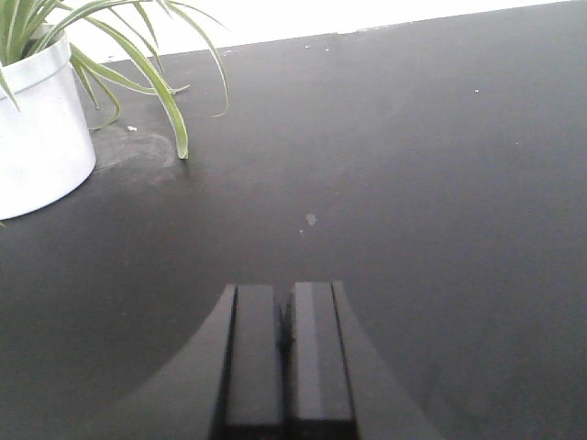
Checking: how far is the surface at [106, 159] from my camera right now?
Its depth is about 481mm.
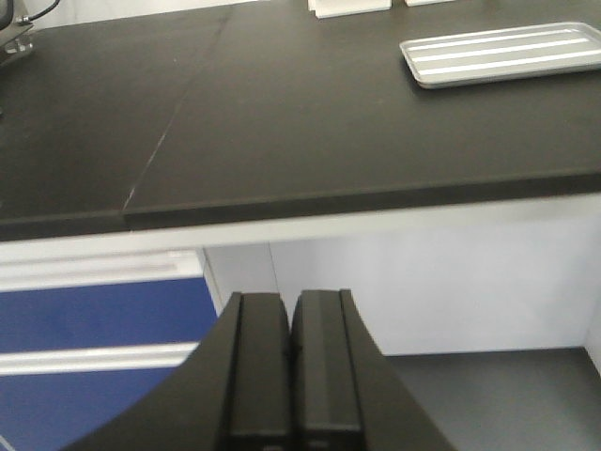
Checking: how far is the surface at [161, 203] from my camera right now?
Its depth is about 402mm.
